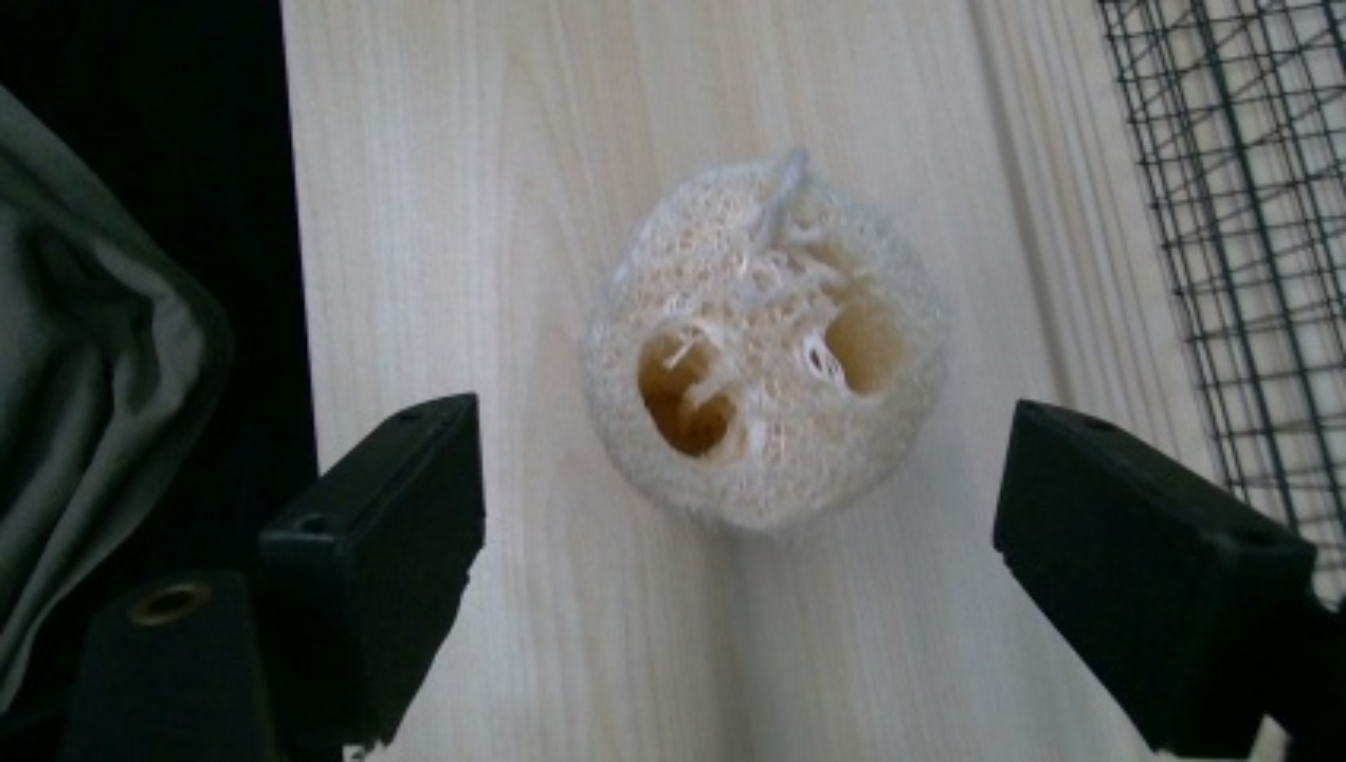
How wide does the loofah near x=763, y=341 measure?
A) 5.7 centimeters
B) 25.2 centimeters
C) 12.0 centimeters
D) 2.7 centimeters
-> A)
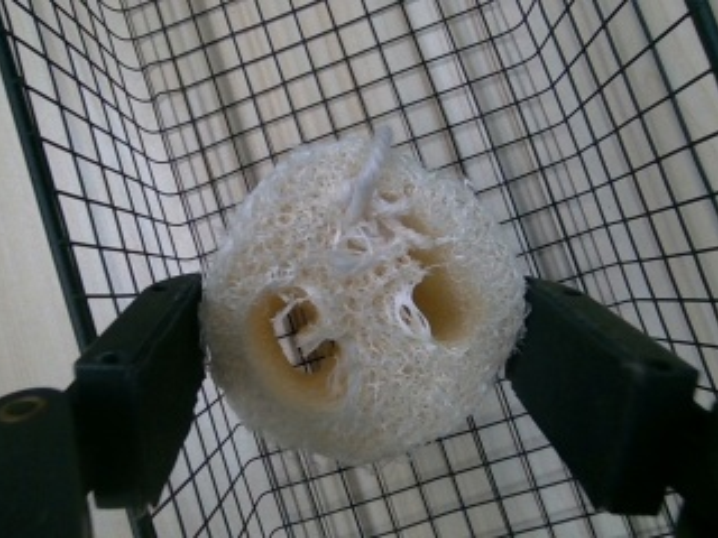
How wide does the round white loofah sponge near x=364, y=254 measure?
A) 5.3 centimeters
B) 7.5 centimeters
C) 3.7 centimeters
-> A)
